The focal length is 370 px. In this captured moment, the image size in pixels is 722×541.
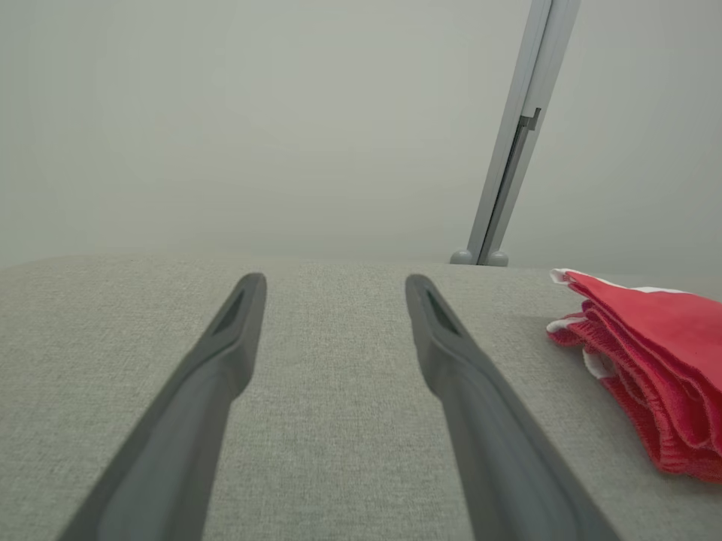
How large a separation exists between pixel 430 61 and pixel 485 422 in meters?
0.606

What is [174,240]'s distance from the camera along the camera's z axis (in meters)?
0.704

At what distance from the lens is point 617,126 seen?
2.009ft

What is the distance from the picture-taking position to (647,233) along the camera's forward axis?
719mm

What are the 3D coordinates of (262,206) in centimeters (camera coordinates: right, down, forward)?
(-18.1, -11.9, 67.1)

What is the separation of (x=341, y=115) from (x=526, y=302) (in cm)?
41.8

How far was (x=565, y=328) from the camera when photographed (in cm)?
28.4

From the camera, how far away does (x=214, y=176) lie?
0.640m

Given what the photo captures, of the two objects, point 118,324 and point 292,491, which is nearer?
point 292,491

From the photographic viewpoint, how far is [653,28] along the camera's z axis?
0.536 m

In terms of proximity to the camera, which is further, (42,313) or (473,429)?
(42,313)

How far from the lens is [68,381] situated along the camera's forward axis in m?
0.224

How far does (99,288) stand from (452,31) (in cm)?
57.0

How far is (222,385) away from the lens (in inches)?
2.88

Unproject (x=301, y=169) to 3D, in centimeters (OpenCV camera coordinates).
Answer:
(-10.5, -17.8, 63.8)

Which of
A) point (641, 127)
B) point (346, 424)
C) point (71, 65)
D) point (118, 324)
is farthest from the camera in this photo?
point (641, 127)

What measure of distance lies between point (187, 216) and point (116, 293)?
0.395 metres
